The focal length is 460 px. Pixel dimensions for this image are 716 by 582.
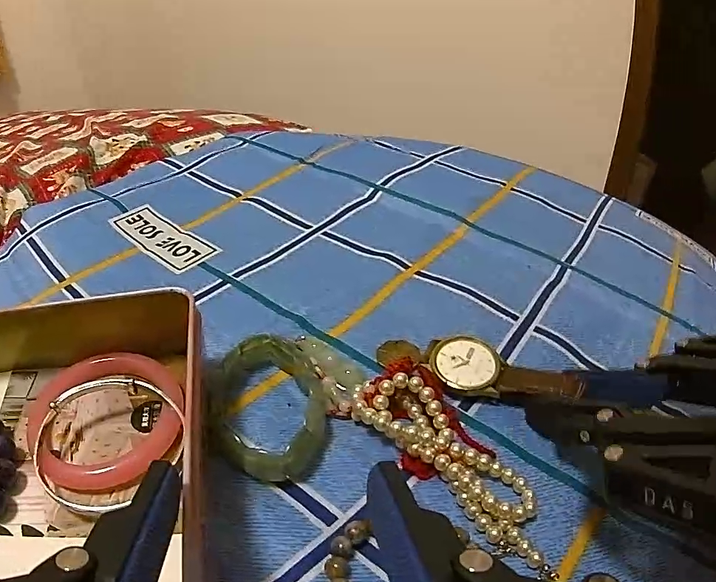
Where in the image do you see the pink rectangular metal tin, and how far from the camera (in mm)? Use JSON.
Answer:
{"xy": [193, 408], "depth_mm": 143}

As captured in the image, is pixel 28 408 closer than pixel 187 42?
Yes

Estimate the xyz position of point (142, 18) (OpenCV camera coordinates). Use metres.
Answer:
(-0.841, -1.220, 1.546)

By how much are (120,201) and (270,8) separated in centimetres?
132.9

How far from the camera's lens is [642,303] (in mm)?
267

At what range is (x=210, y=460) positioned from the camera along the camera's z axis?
0.564 ft

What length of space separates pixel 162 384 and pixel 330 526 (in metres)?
0.10

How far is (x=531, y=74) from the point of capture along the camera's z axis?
109.1cm

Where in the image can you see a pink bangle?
[111,430]

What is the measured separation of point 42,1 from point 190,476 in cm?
259.5

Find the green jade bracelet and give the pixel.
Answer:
(267, 415)

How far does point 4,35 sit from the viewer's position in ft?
4.79

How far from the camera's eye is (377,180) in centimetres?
37.7

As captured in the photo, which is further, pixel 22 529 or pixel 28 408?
pixel 28 408

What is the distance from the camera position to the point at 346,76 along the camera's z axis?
4.447 ft

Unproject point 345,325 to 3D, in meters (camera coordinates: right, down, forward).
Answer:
(-0.007, 0.019, 0.246)

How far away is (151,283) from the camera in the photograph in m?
0.27

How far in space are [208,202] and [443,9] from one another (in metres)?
1.11

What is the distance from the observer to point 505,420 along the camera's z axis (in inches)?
7.85

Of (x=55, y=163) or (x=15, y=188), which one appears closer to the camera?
(x=15, y=188)
